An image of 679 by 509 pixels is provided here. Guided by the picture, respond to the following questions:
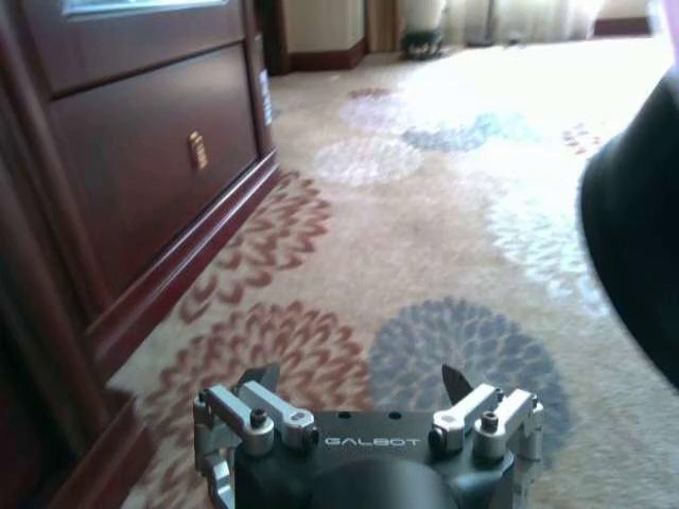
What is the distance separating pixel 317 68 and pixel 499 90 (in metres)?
1.150

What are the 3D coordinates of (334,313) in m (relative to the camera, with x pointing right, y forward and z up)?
(-0.015, 0.546, -0.065)

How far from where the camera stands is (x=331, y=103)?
61.83 inches

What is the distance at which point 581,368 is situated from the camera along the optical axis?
44.0 cm

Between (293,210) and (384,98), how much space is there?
947 millimetres

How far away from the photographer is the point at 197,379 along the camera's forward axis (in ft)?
1.543

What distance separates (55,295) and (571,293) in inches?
25.99

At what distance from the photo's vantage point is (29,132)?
37.2cm

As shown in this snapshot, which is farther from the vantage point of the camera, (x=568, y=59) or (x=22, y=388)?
(x=568, y=59)

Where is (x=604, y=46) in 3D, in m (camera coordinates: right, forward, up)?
(1.703, 2.236, 1.046)

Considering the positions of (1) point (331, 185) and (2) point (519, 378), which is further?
(1) point (331, 185)

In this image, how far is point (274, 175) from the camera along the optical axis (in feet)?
3.031

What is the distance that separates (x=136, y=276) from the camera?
533 millimetres

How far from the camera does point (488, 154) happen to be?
1000mm

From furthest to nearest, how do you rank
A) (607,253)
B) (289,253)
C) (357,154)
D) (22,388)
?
(357,154) → (289,253) → (22,388) → (607,253)

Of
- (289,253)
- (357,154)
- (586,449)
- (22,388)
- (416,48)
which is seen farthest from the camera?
(416,48)

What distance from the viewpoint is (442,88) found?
64.59 inches

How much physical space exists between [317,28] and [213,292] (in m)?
1.894

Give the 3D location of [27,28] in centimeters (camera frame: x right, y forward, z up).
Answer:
(-34.0, 36.8, 18.6)

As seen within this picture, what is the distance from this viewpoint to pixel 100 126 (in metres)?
0.460

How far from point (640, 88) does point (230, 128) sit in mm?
1651

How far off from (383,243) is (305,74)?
1737 millimetres

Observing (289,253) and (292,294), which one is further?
(289,253)
